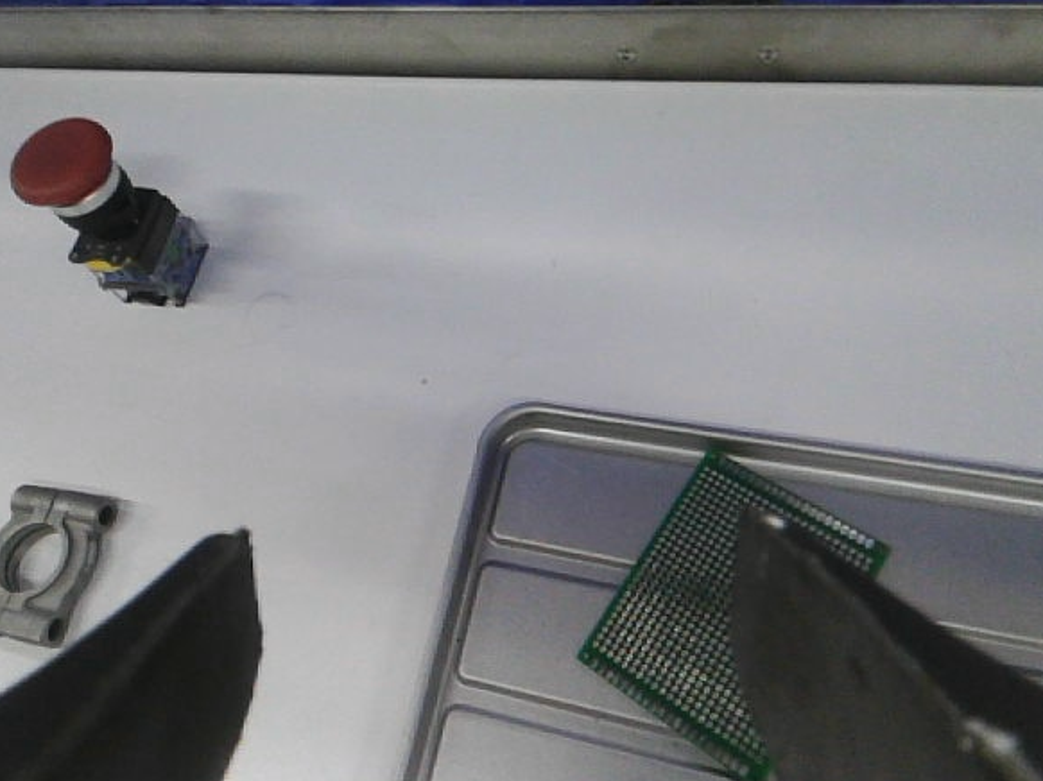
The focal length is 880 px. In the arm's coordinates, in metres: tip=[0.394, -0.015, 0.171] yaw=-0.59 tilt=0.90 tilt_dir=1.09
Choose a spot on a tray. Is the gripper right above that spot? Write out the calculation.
Tray: at (572, 488)
Where the gripper would land: (577, 745)
Error right in the image: about 0.004 m
Error up in the image: about 0.077 m
Image right, in the arm's axes = (cos(yaw), sin(yaw)) = (cos(-0.59), sin(-0.59)) = (0.831, -0.556)
Image up, in the arm's axes = (-sin(yaw), cos(yaw)) = (0.556, 0.831)
Move = error right * image right + error up * image up = 0.004 * (0.831, -0.556) + 0.077 * (0.556, 0.831) = (0.046, 0.062) m
New position = tip + move = (0.394, -0.015) + (0.046, 0.062) = (0.440, 0.047) m
Distance to move = sqrt(0.046^2 + 0.062^2) = 0.077 m
Lined up (within 0.02 m)? 0.077 >= 0.02, so no
